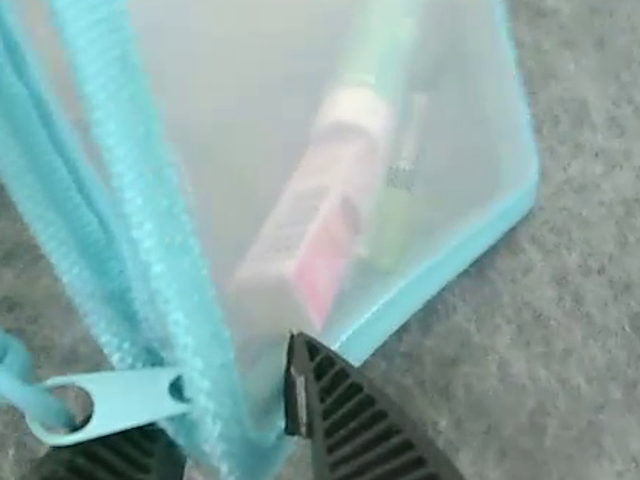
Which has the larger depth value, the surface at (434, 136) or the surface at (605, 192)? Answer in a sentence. Between the surface at (434, 136) and the surface at (605, 192), the more distant from the lens is the surface at (605, 192).
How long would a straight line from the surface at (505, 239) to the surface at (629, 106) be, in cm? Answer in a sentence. Between the surface at (505, 239) and the surface at (629, 106), the distance is 8.4 cm.
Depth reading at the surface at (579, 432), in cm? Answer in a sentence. The distance from the camera to the surface at (579, 432) is 24.8 cm.
